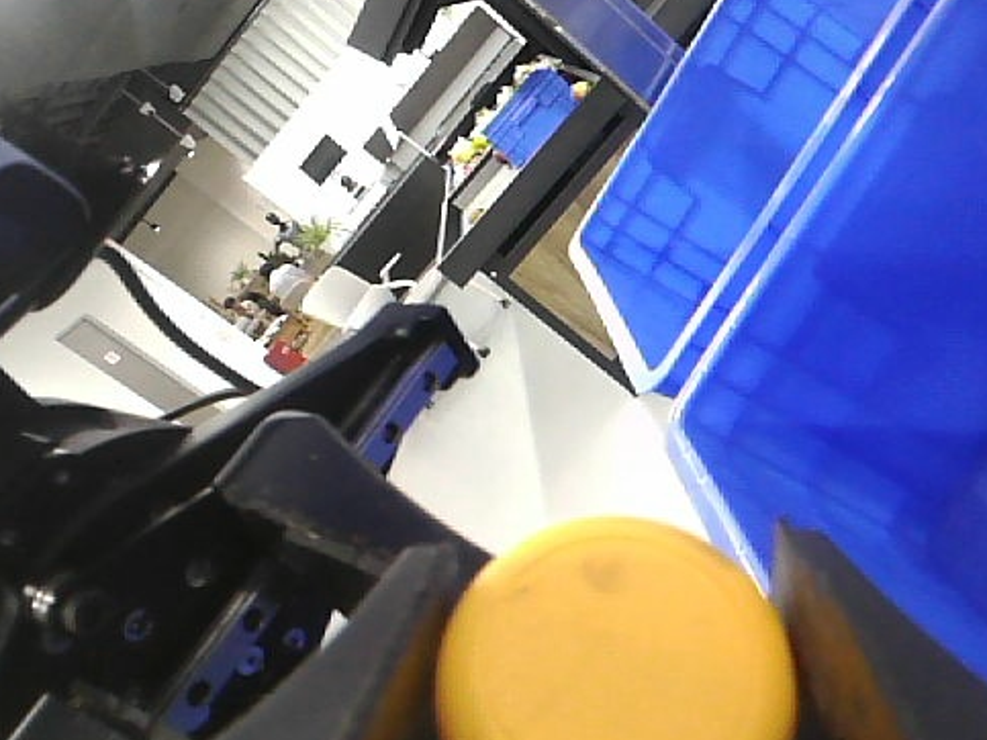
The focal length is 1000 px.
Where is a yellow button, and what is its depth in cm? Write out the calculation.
Location: (618, 704)
Edge pixels: (438, 684), (791, 684)
Size in pixels = 791 - 438 = 353 px
Actual size: about 3.4 cm
Distance = focal length * actual size / size in pixels = 1000 * 3.4 / 353 = 9.6 cm
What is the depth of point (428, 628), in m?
0.097
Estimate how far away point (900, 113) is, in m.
0.481
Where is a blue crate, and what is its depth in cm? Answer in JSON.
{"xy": [914, 391], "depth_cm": 52.6}
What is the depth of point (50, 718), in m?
0.153
